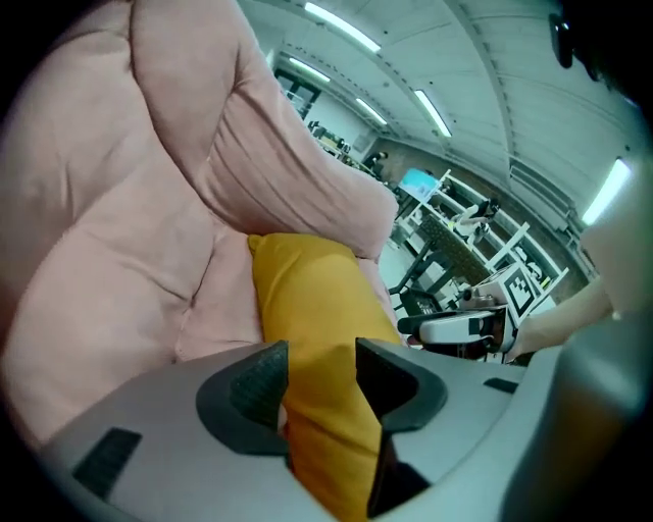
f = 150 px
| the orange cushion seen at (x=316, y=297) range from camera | 150 millimetres |
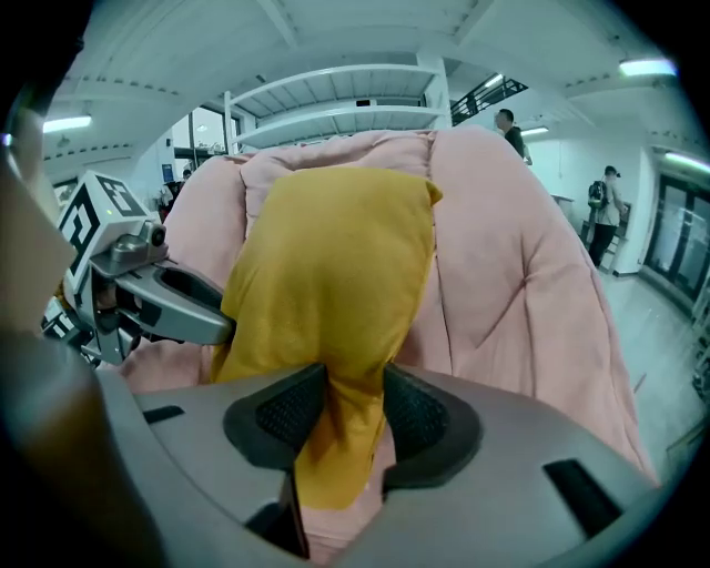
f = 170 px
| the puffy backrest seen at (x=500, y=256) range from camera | 159 millimetres |
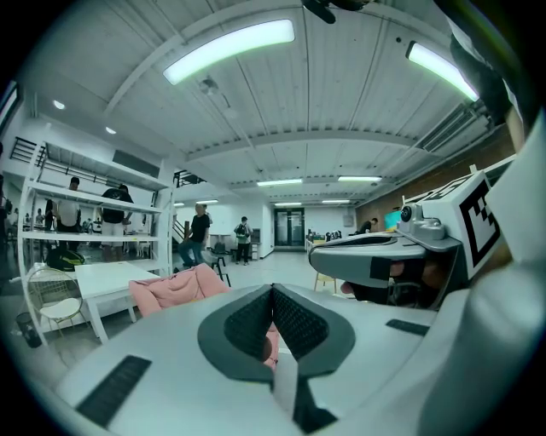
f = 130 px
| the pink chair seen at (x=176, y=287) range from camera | 649 millimetres |
